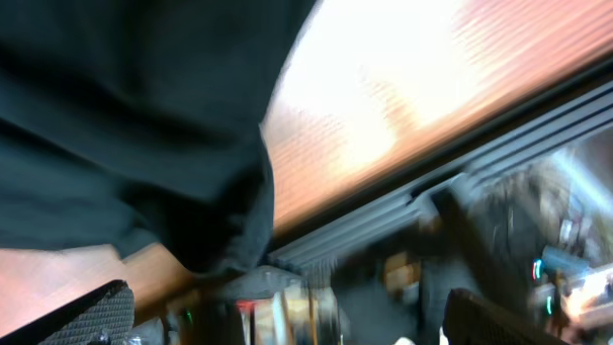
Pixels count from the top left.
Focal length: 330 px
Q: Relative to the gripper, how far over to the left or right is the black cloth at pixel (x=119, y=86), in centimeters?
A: From here, 7.7 cm to the left.
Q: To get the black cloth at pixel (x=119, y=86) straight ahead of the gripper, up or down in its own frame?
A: The gripper should go up.
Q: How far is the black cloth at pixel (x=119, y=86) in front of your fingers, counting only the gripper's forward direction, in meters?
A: Estimated 0.082 m.
